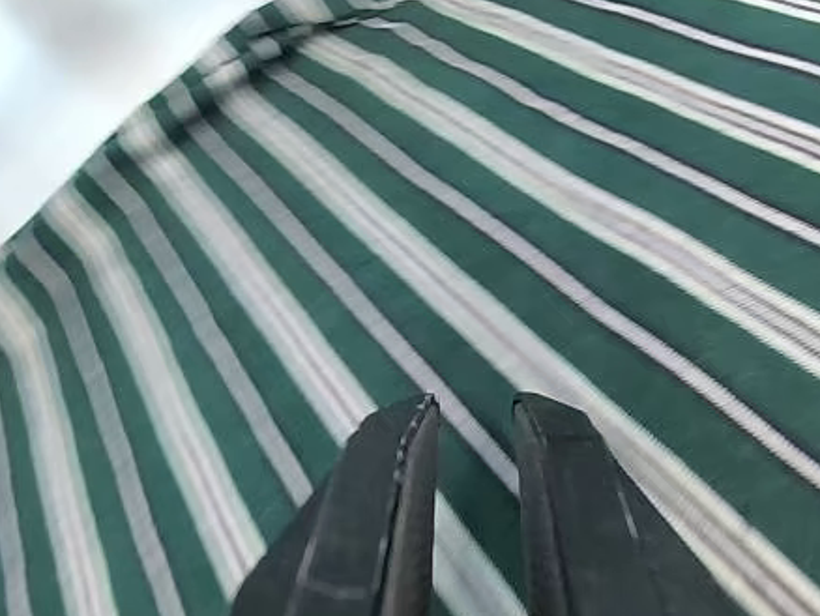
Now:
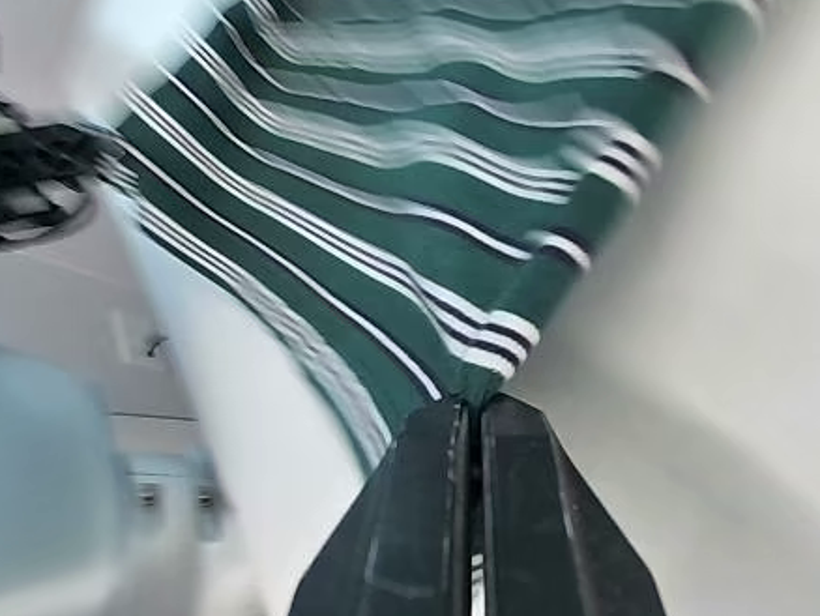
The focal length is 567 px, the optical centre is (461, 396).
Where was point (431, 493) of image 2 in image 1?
on the gripper
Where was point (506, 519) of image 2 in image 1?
on the gripper
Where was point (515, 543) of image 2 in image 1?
on the gripper
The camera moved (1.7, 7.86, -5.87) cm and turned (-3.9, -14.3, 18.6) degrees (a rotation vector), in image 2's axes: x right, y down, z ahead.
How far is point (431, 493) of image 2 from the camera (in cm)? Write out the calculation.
In image 1: it moves with the camera, so can't triangulate
Estimated depth ≈ 6.6 cm
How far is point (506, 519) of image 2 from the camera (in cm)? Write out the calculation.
In image 1: it moves with the camera, so can't triangulate
Estimated depth ≈ 6.4 cm
